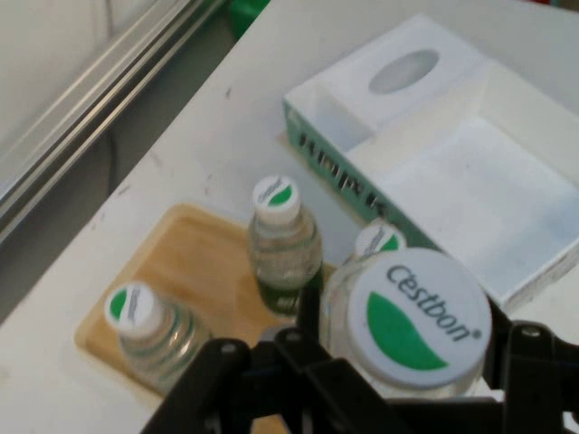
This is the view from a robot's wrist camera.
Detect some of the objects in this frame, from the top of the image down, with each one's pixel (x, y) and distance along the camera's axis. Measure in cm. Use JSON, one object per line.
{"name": "white tissue box organizer", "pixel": [417, 128], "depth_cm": 57.6}
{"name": "wooden tray", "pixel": [196, 258], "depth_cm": 57.5}

